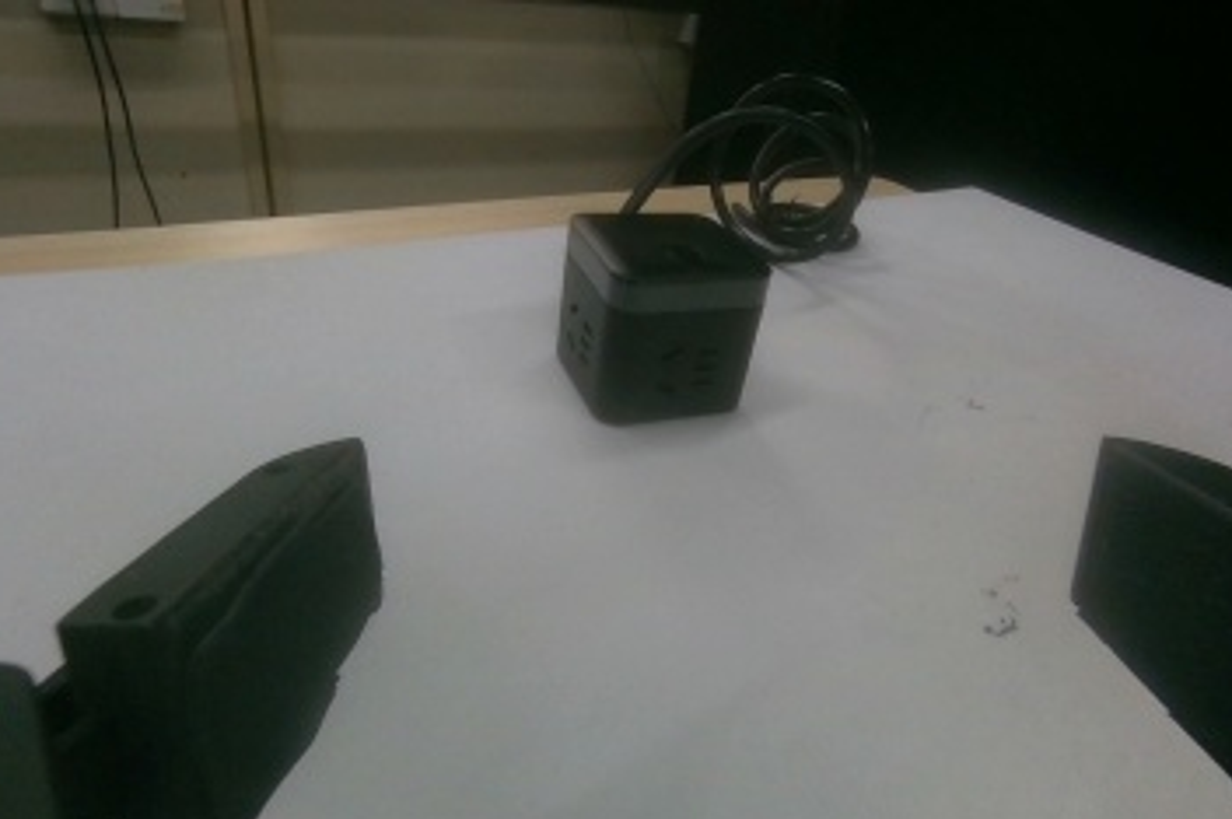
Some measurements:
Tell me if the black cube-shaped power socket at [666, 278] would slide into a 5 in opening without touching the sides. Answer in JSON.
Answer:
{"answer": true}
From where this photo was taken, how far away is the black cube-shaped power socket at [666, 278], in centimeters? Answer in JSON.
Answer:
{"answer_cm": 24.4}
